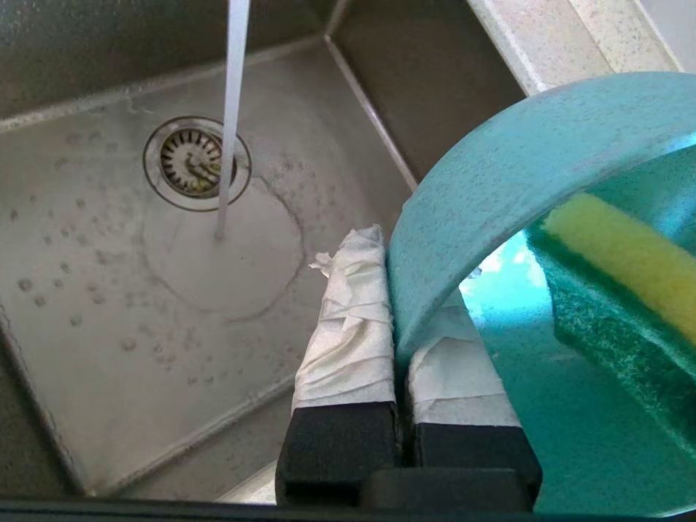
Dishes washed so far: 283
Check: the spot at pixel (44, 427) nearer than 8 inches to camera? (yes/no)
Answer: No.
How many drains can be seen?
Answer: Just one
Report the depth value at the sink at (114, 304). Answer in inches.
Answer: 18.1
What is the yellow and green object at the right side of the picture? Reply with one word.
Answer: Sponge
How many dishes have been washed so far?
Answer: So far, 283 dishes have been washed.
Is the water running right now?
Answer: Yes, it is
